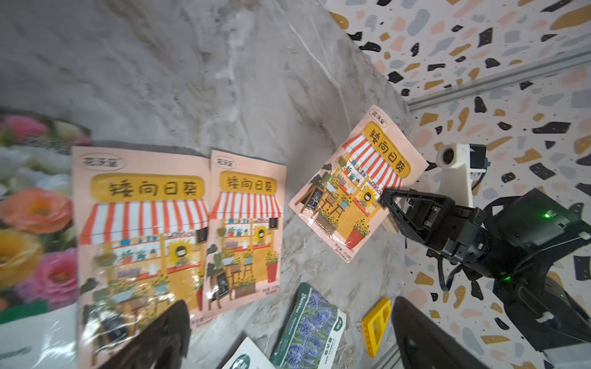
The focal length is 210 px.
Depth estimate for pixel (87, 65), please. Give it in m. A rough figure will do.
About 0.16 m.
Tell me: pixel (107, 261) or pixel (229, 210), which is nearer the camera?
Pixel (107, 261).
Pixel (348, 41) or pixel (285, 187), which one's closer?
Pixel (285, 187).
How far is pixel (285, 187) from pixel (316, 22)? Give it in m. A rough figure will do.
About 0.29 m.
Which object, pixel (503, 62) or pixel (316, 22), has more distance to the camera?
Pixel (503, 62).
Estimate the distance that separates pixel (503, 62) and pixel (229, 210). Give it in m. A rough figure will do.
About 0.76 m.
